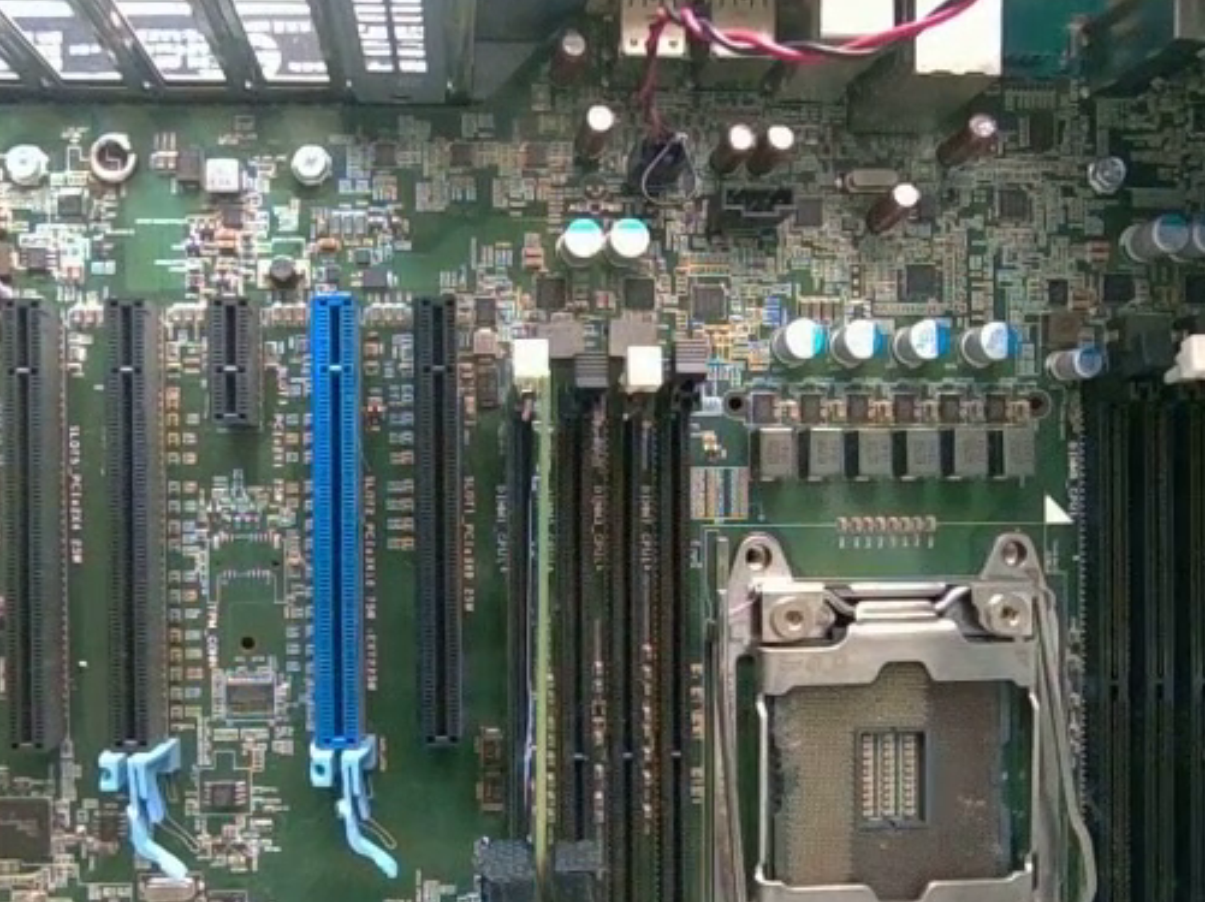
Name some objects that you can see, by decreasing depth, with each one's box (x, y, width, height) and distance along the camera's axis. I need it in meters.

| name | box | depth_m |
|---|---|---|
| black memory slot | [551, 392, 38, 447] | 0.198 |
| black memory slot | [570, 392, 48, 447] | 0.198 |
| black memory slot | [505, 399, 31, 438] | 0.197 |
| black expansion slot | [414, 296, 50, 450] | 0.193 |
| black expansion slot | [103, 301, 65, 445] | 0.193 |
| black expansion slot | [207, 296, 58, 132] | 0.191 |
| black expansion slot | [2, 298, 68, 452] | 0.190 |
| blue expansion slot | [310, 293, 87, 583] | 0.189 |

